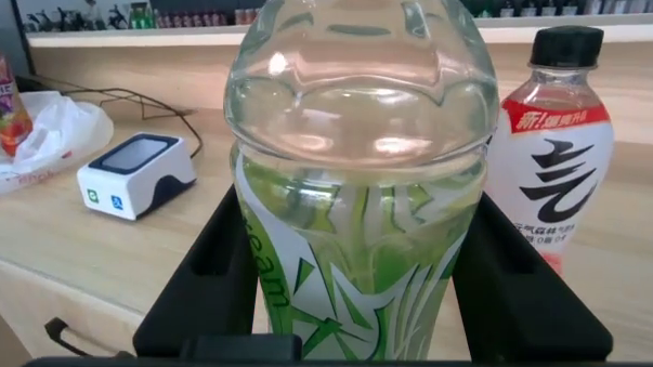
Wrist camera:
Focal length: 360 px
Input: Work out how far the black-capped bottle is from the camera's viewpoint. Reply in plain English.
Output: Roughly 16.1 cm.
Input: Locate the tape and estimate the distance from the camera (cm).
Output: I can't find the tape in this picture.
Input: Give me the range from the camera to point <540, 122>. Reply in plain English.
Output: Point <540, 122> sits about 16.4 cm away.
